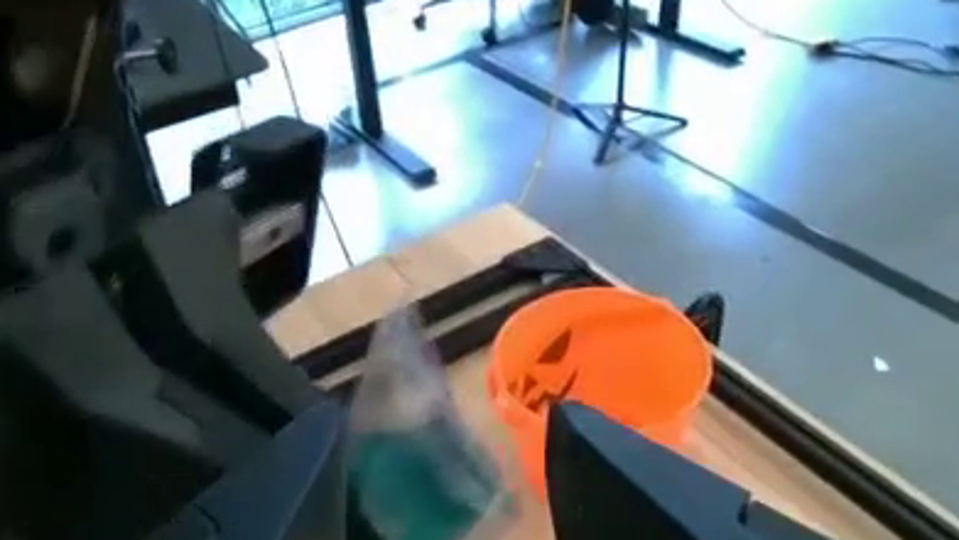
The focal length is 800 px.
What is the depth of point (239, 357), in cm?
15.0
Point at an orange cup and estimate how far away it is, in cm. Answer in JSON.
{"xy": [599, 347], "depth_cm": 62.3}
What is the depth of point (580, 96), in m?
2.97
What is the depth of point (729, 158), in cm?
253.7
